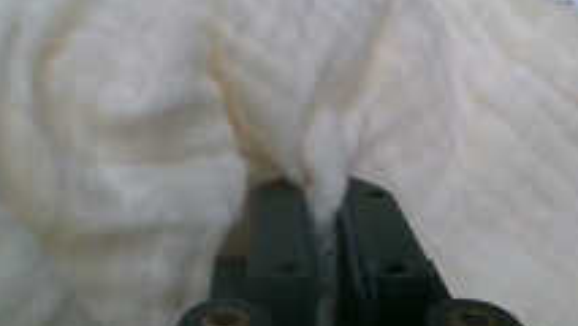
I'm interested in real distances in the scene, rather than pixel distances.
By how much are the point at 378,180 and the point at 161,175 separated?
1.50 inches

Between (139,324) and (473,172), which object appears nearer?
(139,324)

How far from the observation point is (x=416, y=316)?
0.07 metres

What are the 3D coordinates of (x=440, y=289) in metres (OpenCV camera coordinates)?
(0.020, 0.016, 0.076)

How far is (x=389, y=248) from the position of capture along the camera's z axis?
79 millimetres

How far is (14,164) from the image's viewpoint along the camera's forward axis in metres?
0.09

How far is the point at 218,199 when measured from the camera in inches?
3.71

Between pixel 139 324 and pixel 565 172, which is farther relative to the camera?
pixel 565 172

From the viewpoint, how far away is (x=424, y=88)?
11.8 centimetres

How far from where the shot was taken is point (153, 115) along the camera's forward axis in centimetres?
9.7

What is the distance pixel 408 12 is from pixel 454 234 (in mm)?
52

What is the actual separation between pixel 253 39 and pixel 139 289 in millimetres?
47

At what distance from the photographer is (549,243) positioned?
106 millimetres

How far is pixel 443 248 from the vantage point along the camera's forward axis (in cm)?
10.2

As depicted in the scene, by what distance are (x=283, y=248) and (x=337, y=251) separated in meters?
0.01

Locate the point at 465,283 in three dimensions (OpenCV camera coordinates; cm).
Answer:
(2.9, 2.0, 9.9)

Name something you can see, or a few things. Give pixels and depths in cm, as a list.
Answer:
- cream cloth (23, 93): 9.4 cm
